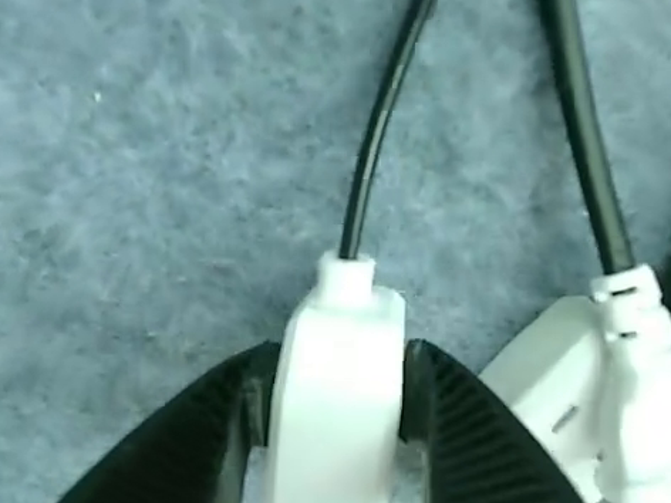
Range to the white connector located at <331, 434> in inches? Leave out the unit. 4.3
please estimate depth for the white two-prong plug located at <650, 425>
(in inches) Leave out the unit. 4.4
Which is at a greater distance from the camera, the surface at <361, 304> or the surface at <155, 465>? surface at <361, 304>
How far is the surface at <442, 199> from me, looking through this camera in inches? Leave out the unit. 5.0
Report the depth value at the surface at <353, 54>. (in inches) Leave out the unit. 4.5
